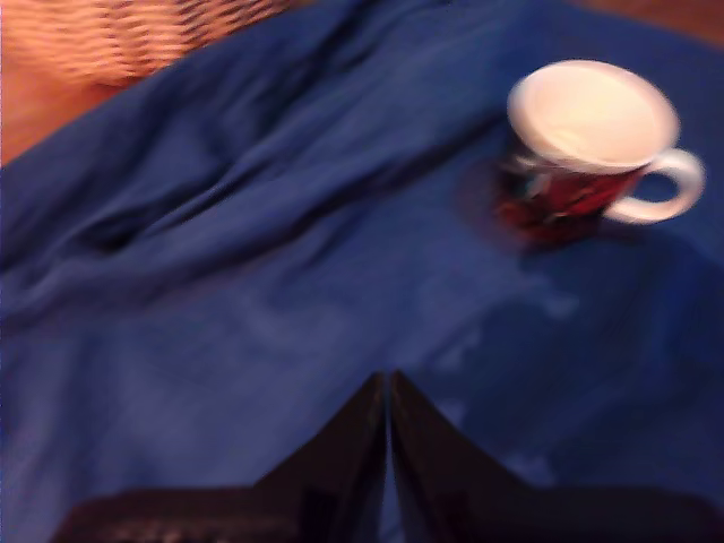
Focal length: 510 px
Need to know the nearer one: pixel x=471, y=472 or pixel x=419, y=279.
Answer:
Going with pixel x=471, y=472.
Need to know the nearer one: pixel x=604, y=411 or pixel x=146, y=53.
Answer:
Going with pixel x=604, y=411.
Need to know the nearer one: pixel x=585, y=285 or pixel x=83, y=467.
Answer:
Going with pixel x=83, y=467.
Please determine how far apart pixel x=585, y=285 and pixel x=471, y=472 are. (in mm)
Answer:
253 mm
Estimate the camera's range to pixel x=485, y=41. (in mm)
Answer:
338 mm.
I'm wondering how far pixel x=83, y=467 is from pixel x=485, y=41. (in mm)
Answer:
335 mm or so.
